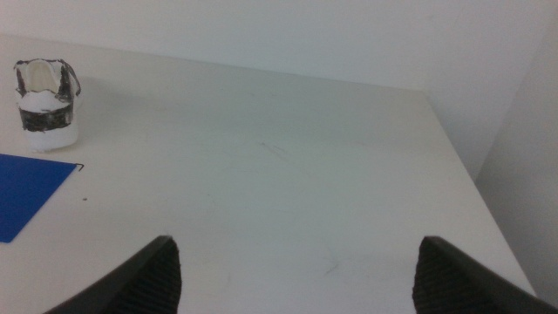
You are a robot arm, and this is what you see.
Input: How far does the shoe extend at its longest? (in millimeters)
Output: 84 mm.
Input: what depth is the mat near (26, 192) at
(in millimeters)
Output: 334 mm.
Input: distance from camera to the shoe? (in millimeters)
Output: 363 mm.
